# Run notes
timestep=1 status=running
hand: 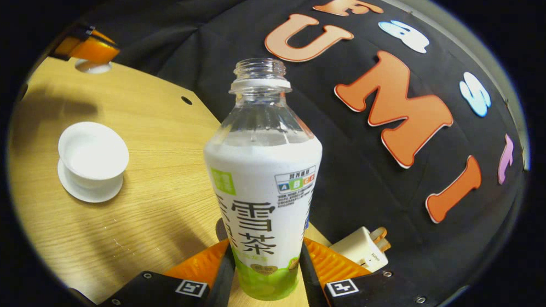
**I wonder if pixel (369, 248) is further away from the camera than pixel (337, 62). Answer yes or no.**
no

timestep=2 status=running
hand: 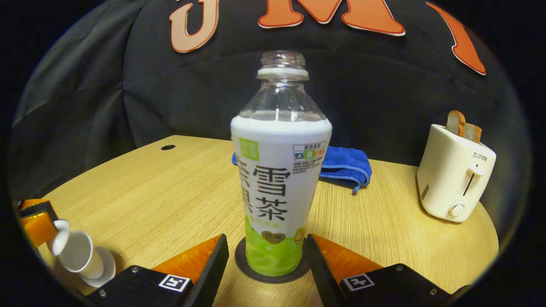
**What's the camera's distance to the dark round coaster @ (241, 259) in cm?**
From the look of it, the dark round coaster @ (241, 259) is 14.8 cm from the camera.

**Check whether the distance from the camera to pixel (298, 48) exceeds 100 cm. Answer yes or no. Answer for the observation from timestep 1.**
no

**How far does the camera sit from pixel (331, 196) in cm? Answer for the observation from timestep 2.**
The estimated depth of pixel (331, 196) from the camera is 26.9 cm.

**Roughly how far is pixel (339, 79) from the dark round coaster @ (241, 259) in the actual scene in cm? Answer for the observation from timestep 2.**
The estimated distance from the dark round coaster @ (241, 259) to pixel (339, 79) is 45.4 cm.

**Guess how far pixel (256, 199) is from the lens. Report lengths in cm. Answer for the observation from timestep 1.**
Relative to the camera, pixel (256, 199) sits at a depth of 7.0 cm.

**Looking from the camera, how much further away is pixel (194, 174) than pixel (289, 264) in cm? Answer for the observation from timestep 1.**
Behind pixel (289, 264), at a greater camera distance, sits pixel (194, 174), by 20.5 cm.

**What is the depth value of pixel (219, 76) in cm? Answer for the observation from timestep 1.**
The camera is separated from pixel (219, 76) by 61.7 cm.

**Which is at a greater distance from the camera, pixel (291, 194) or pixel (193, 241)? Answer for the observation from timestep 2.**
When pixel (291, 194) and pixel (193, 241) are compared by camera distance, the farther is pixel (193, 241).

